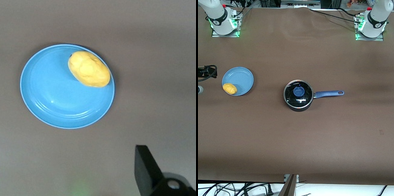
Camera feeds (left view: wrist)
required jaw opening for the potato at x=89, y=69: 5.6 cm
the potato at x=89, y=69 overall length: 8.9 cm
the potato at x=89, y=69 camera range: 43.4 cm
